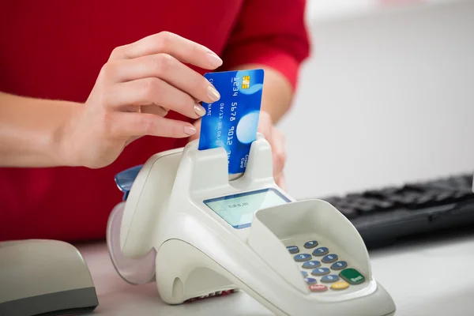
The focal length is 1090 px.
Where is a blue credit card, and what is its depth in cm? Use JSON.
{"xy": [233, 115], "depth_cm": 85.6}
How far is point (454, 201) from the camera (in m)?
1.053
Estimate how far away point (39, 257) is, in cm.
89.1
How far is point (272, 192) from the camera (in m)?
0.879
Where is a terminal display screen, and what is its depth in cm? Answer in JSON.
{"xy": [244, 205], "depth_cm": 86.0}
